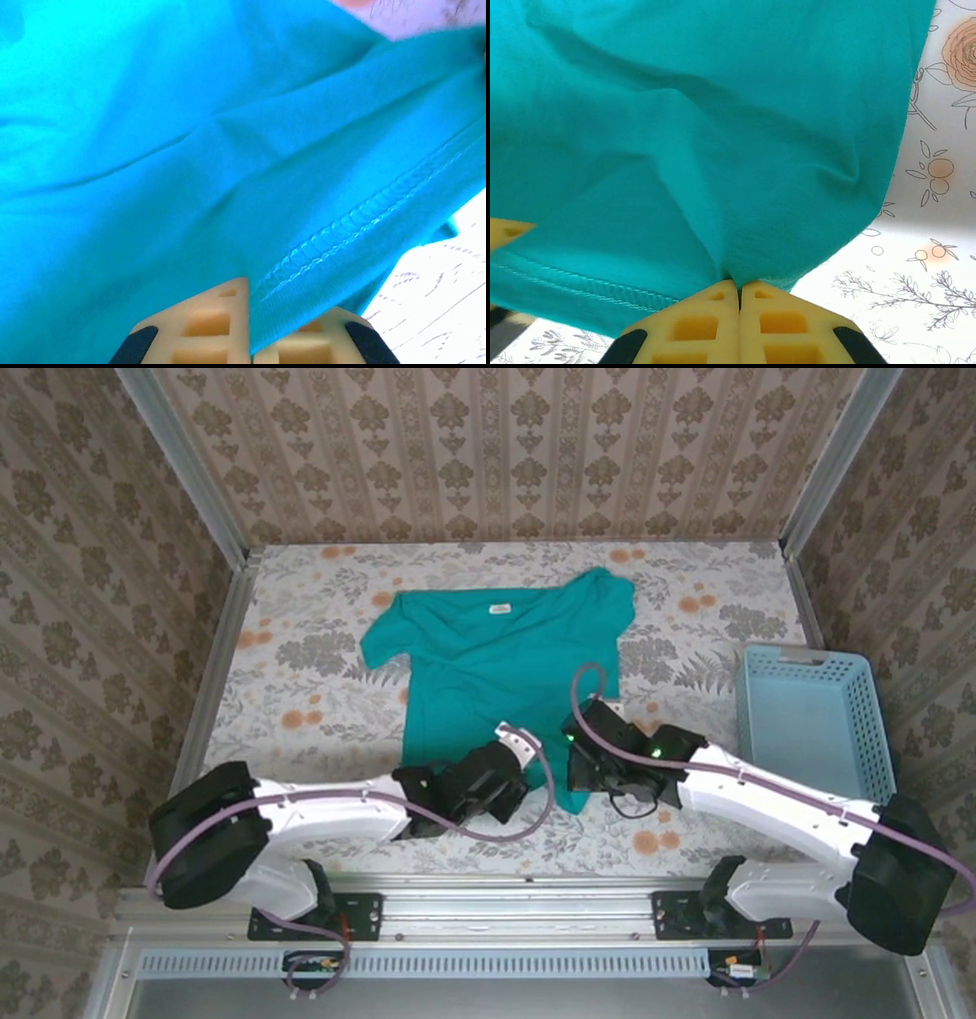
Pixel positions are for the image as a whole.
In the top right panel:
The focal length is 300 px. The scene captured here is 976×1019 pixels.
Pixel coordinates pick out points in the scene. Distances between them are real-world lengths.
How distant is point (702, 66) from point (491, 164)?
0.184m

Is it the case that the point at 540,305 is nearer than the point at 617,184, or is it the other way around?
the point at 540,305

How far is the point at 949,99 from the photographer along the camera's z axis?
161 millimetres

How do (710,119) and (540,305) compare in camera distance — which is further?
(710,119)

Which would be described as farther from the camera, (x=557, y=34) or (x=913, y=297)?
(x=557, y=34)

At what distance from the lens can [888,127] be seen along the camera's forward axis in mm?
163

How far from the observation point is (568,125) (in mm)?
210

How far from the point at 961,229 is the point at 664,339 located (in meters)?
0.171

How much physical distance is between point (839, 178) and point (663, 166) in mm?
103

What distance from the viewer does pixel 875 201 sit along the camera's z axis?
0.165 meters

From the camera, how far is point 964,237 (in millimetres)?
160

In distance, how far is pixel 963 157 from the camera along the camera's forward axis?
0.160 meters

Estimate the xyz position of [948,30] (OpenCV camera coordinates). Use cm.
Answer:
(11.7, -8.3, 16.1)

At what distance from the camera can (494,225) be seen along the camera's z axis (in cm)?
12.2

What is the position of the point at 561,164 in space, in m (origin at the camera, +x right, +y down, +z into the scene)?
(-0.125, -0.012, 0.211)

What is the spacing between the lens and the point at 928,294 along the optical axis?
0.539 feet

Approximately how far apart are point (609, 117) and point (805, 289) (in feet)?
0.559
